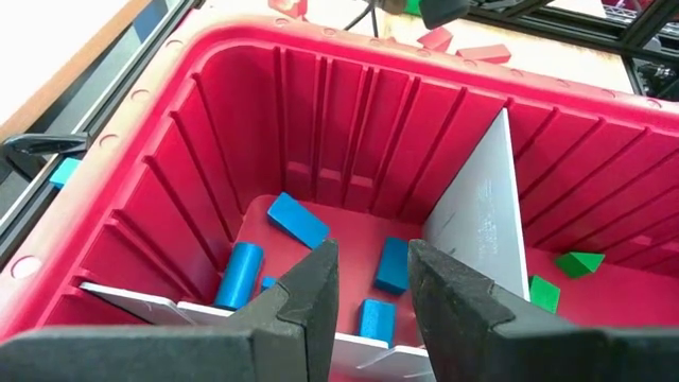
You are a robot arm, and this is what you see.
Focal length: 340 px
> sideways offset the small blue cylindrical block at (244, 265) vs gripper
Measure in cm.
Probably 10.0 centimetres left.
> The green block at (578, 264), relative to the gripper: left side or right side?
Confirmed: right.
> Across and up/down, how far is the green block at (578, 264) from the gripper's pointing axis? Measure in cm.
Move the gripper 23.6 centimetres right and 13.5 centimetres down.
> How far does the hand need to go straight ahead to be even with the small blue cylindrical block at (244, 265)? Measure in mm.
174 millimetres.
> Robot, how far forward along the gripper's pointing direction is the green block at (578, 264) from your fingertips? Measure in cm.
The green block at (578, 264): 21.3 centimetres.
